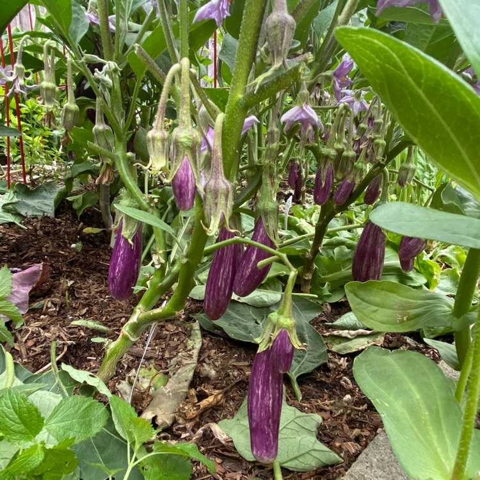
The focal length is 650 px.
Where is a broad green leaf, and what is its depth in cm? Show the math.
Position in the image: (253, 323)
Edge pixels: (193, 315), (325, 345)
Apparent span = √((325 − 193)² + (345 − 315)²) = 135 px
Physical span ≈ 13.0 cm
Distance = focal length × physical span ÷ apparent span = 650 × 13.0 ÷ 135 = 62.6 cm
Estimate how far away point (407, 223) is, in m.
0.36
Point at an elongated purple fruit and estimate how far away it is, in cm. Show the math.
Position in the image: (265, 406)
Edge pixels: (265, 350), (265, 463)
Apparent span = 463 − 350 = 113 px
Physical span ≈ 8.1 cm
Distance = focal length × physical span ÷ apparent span = 650 × 8.1 ÷ 113 = 46.6 cm
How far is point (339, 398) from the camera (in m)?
0.57
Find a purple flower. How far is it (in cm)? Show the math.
Position in the image: (342, 75)
Edge pixels: (336, 100), (347, 54)
Apparent span = √((347 − 336)² + (100 − 54)²) = 47 px
Physical span ≈ 5.1 cm
Distance = focal length × physical span ÷ apparent span = 650 × 5.1 ÷ 47 = 70.5 cm
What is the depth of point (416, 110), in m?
0.35
